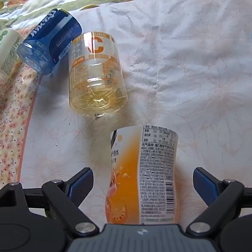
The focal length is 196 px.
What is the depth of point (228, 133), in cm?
18.4
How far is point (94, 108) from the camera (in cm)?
19.9
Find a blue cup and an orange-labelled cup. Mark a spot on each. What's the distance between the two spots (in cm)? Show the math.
Blue cup: pixel (50, 39), depth ≈ 21.9 cm
Orange-labelled cup: pixel (147, 173), depth ≈ 13.3 cm
Gap across the image ≈ 19.1 cm
Depth gap = 21.9 - 13.3 = 8.6 cm
Straight-line distance = √(gap across the image² + depth gap²) = √(19.1² + 8.6²) = 20.9 cm
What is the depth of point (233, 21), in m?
0.232
